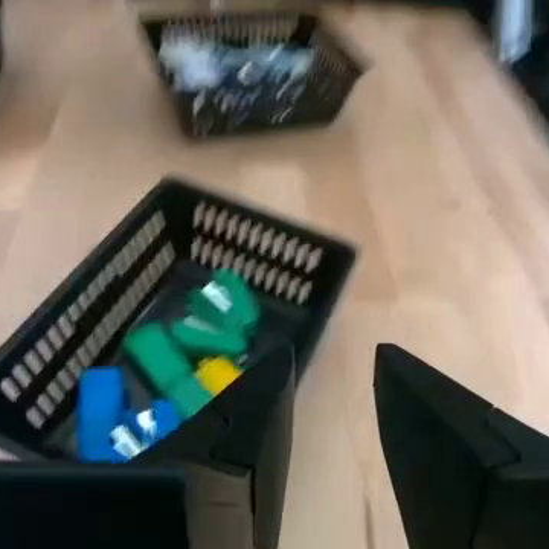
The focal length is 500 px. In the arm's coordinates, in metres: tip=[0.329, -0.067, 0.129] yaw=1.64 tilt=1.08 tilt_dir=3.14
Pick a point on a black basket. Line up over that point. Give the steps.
Black basket: at (267, 28)
Where the gripper would land: (270, 535)
Offset right in the image ~ -0.016 m
Offset up in the image ~ 0.386 m
Image right, in the arm's axes = (cos(yaw), sin(yaw)) = (cos(1.64), sin(1.64)) = (-0.069, 0.998)
Image up, in the arm's axes = (-sin(yaw), cos(yaw)) = (-0.998, -0.069)
Move = offset right * image right + offset up * image up = -0.016 * (-0.069, 0.998) + 0.386 * (-0.998, -0.069) = (-0.384, -0.043) m
New position = tip + move = (0.329, -0.067) + (-0.384, -0.043) = (-0.055, -0.110) m
Distance to move = sqrt((-0.384)**2 + (-0.043)**2) = 0.386 m
Already lined up (within 0.02 m)? 0.386 >= 0.02, so no
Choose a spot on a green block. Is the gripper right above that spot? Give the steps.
Green block: at (148, 343)
Where the gripper would land: (270, 535)
Offset right in the image ~ -0.064 m
Offset up in the image ~ 0.079 m
Image right, in the arm's axes = (cos(yaw), sin(yaw)) = (cos(1.64), sin(1.64)) = (-0.069, 0.998)
Image up, in the arm's axes = (-sin(yaw), cos(yaw)) = (-0.998, -0.069)
Move = offset right * image right + offset up * image up = -0.064 * (-0.069, 0.998) + 0.079 * (-0.998, -0.069) = (-0.074, -0.069) m
New position = tip + move = (0.329, -0.067) + (-0.074, -0.069) = (0.255, -0.136) m
Distance to move = sqrt((-0.074)**2 + (-0.069)**2) = 0.101 m
Lined up (within 0.02 m)? 0.101 >= 0.02, so no
